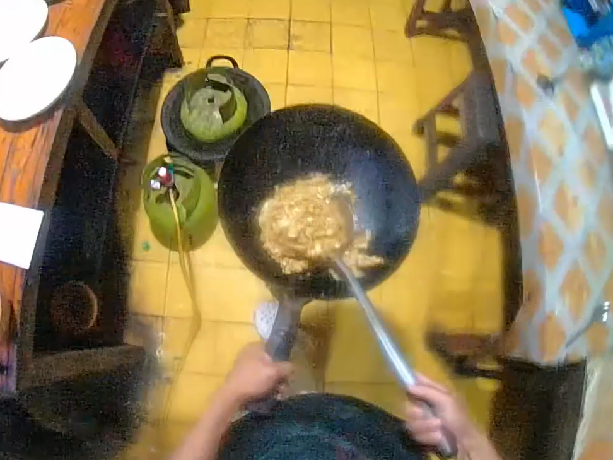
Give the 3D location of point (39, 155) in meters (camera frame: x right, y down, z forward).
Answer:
(-0.508, -0.148, 0.607)

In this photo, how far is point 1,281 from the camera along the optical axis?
525 millimetres

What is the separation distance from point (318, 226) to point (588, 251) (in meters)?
0.635

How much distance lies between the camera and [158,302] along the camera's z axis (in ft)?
4.203

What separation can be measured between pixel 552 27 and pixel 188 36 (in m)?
1.446

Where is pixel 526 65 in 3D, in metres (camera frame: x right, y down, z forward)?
(0.587, -0.428, 0.834)

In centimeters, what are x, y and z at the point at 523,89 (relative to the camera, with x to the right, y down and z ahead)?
(55.8, -35.3, 82.6)

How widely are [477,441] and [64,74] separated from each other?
93.8 cm

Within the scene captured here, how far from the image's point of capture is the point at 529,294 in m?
0.763

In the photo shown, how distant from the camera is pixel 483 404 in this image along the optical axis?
119.8 centimetres

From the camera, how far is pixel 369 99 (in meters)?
1.531

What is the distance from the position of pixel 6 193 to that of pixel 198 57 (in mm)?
1159

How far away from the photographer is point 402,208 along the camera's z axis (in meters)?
0.677

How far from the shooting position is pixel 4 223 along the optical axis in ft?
1.830

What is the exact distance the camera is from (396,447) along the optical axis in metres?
0.400

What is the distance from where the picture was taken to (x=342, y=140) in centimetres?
73.2
